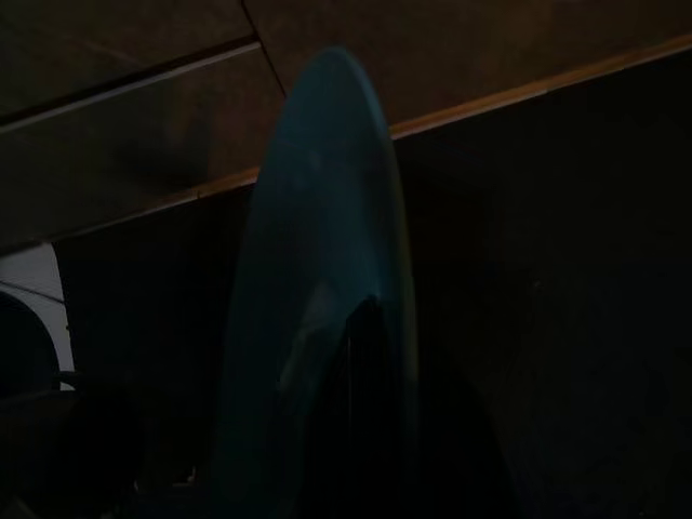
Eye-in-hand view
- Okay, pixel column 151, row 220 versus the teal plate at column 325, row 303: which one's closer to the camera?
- The teal plate at column 325, row 303
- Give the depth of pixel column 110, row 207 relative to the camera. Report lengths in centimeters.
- 58.6 cm
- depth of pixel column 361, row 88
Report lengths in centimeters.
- 9.7 cm
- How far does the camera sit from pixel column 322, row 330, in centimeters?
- 15.9 cm
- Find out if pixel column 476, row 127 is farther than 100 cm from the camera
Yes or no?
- No
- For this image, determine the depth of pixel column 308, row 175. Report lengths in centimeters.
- 15.7 cm
